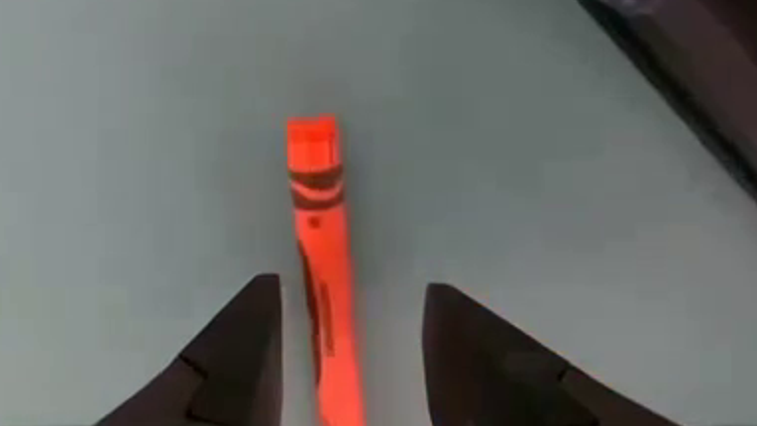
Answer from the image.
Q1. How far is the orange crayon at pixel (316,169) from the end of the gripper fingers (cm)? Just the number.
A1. 3

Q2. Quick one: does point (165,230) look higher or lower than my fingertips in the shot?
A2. higher

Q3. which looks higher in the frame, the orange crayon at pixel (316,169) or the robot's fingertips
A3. the orange crayon at pixel (316,169)

